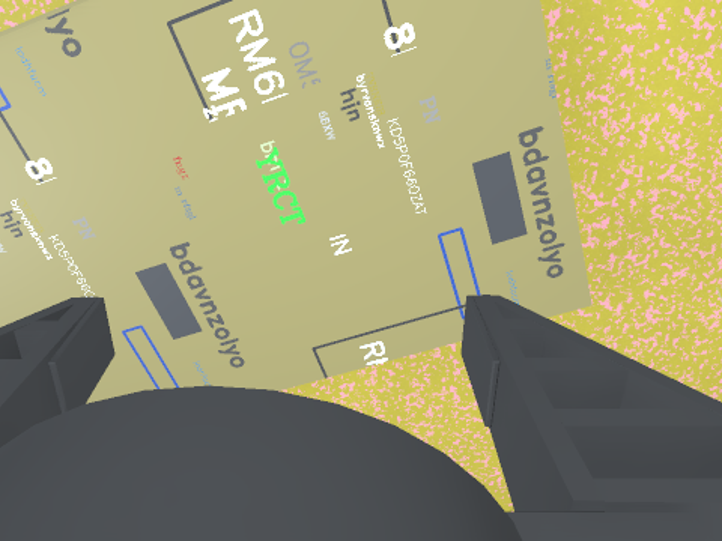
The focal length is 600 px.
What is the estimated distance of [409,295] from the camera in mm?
168

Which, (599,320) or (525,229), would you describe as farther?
(599,320)

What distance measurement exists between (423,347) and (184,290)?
71 millimetres

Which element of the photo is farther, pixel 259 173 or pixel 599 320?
pixel 599 320

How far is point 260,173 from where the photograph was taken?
0.490 feet

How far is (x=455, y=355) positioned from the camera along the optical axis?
0.215m

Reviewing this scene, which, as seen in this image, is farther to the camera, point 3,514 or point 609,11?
point 609,11

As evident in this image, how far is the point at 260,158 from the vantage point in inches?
5.81

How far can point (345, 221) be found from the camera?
0.514 feet

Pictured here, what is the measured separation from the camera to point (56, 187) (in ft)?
0.488

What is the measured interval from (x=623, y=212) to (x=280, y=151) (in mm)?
111

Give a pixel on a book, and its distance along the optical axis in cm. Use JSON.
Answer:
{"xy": [236, 179], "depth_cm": 15.0}

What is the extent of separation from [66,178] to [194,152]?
3.4 cm

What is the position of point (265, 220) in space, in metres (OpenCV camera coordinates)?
(-0.025, -0.013, 0.155)

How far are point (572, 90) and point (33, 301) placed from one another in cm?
16.4

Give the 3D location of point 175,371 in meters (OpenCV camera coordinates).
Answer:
(-0.056, 0.031, 0.178)

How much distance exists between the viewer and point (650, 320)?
0.691 feet

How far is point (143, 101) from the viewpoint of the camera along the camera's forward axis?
140 millimetres
